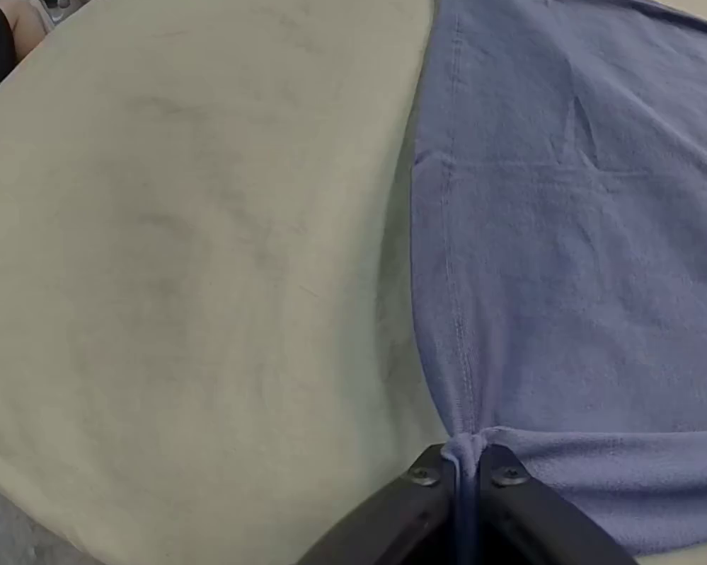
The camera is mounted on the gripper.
The spot at <355, 399> is how far from the camera, in centimeters?
Answer:
Approximately 14.9 cm
Find the difference in distance from the camera, the spot at <635, 73> versus the spot at <354, 481>. I need it in centimeters.
Answer:
Approximately 6.5 cm
Which of the spot at <408, 435> and the spot at <175, 30> is at the greater distance from the camera?
Answer:
The spot at <175, 30>
